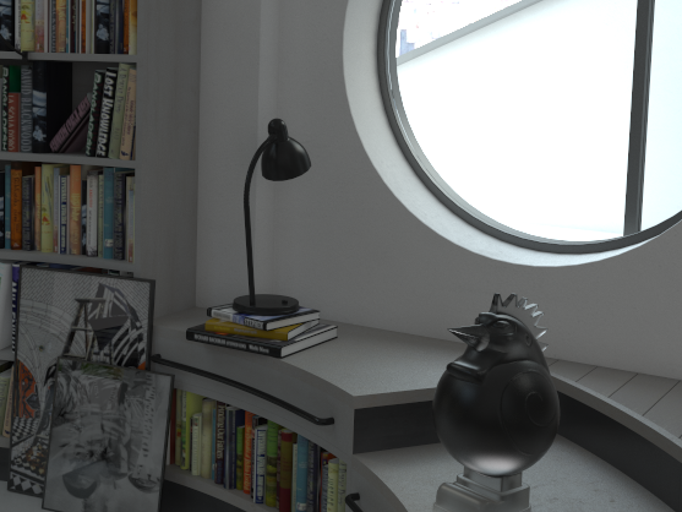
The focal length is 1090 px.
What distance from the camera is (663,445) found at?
293 centimetres

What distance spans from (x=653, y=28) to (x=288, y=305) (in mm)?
35685

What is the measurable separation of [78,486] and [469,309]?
154 cm

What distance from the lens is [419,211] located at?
392 cm

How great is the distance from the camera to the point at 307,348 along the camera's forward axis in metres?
3.67

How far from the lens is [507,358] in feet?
8.87

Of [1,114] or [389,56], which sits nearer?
[1,114]

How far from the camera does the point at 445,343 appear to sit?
150 inches

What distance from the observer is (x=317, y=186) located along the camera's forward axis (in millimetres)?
4057

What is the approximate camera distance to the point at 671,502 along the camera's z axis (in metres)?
2.89

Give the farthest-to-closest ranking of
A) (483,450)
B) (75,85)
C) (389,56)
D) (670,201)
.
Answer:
(670,201) > (389,56) > (75,85) > (483,450)

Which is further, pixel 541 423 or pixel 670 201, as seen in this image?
pixel 670 201

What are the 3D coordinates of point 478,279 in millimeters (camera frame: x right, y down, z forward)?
(473, 80, 3777)

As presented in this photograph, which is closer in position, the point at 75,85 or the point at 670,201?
the point at 75,85

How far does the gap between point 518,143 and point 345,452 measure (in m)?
21.2

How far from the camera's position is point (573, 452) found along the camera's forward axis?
3.29 m

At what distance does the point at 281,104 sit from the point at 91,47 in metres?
0.74

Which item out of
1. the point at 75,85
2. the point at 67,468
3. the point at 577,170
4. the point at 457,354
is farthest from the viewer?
the point at 577,170

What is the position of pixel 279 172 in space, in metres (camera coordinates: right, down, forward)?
(-0.21, -0.29, 3.70)

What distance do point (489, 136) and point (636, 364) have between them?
20.8m

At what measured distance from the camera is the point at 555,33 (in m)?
23.4

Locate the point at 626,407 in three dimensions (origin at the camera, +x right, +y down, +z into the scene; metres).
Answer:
(0.81, 0.43, 3.16)

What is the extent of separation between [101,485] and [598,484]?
1808 millimetres
